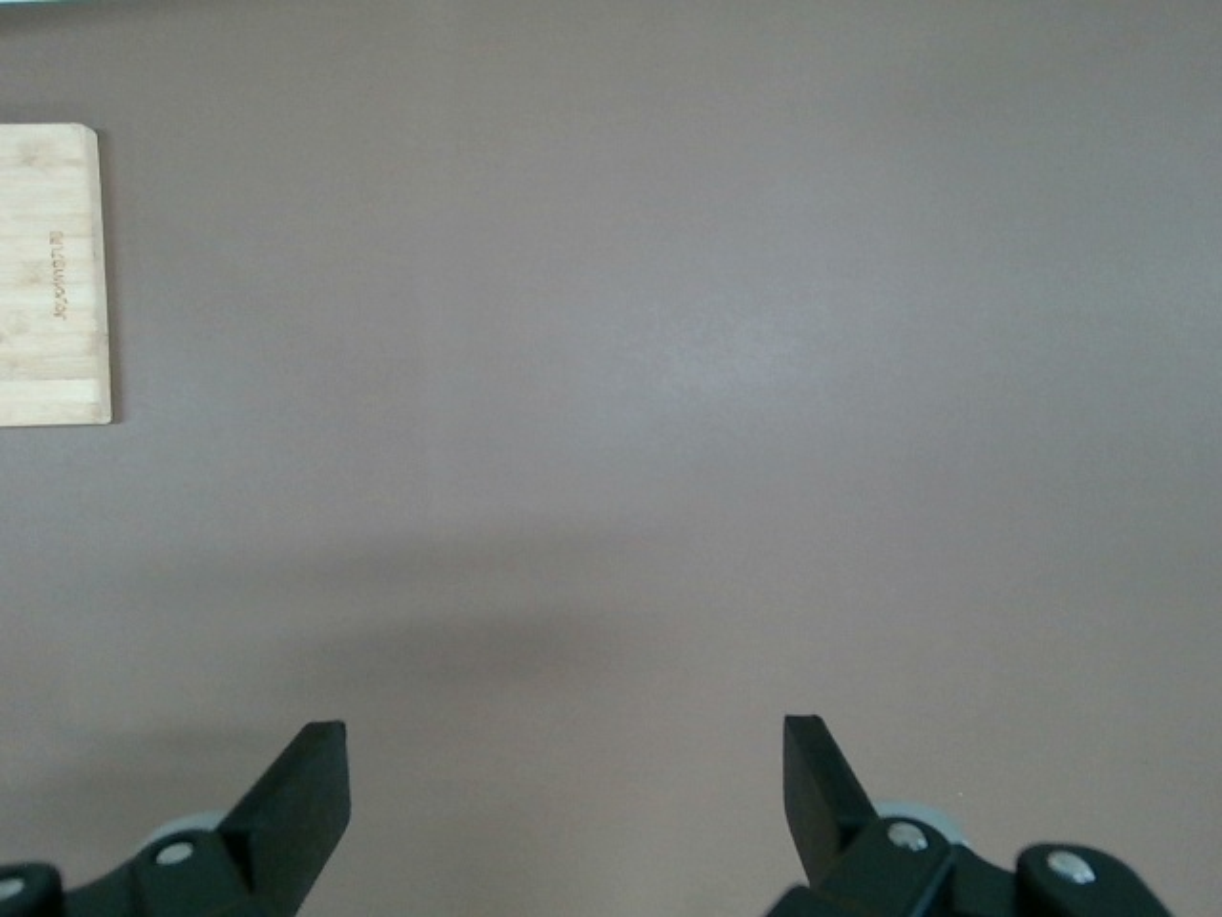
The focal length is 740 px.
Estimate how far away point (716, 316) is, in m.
0.608
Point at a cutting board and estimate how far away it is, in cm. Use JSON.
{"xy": [52, 266], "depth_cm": 58.6}
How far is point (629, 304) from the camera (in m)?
0.607
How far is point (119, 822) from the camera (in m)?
0.624
